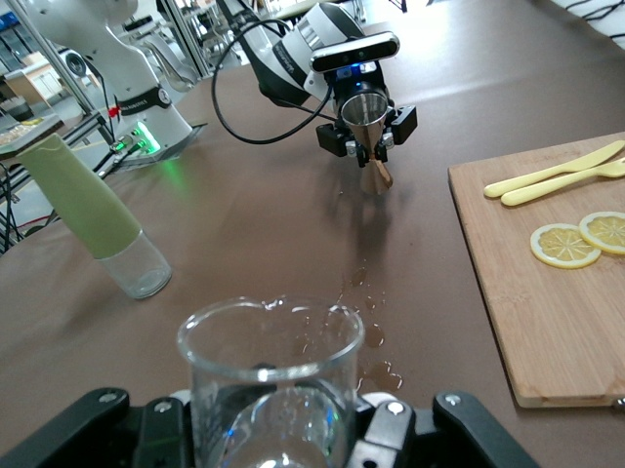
the spot at pixel column 91, row 348 camera distance:
0.488 meters.
measured depth of the spot at pixel column 30, row 172:
0.421 meters.
farther target (the spot at pixel column 554, row 431, the spot at pixel column 285, row 394):
The spot at pixel column 554, row 431.
camera range to the spot at pixel column 540, row 448:
0.261 meters.
measured distance the spot at pixel column 540, row 448 to the spot at pixel column 285, row 394:
0.230 meters.
